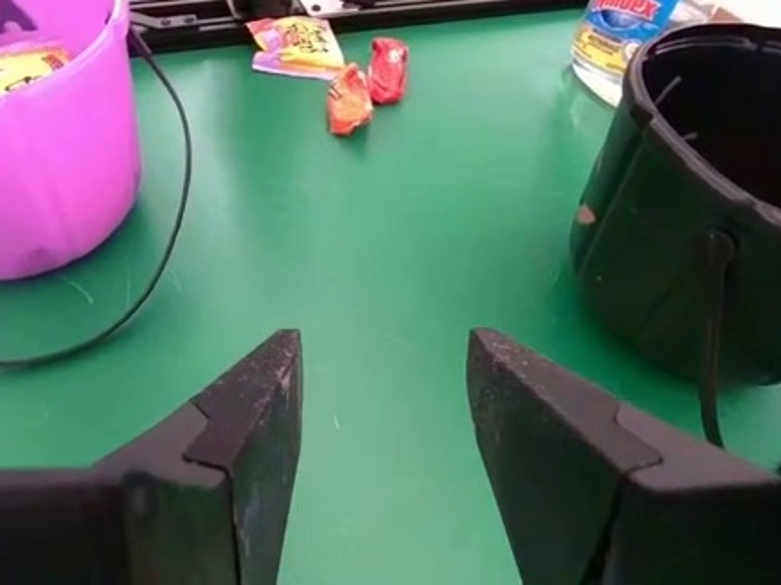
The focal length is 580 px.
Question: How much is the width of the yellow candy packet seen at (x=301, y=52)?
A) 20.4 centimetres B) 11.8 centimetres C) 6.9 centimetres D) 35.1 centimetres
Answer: C

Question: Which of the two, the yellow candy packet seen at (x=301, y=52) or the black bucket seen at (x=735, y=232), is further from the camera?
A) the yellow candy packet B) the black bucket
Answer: A

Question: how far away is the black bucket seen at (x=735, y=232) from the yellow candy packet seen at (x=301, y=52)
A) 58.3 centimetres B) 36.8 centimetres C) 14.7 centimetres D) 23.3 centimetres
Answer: B

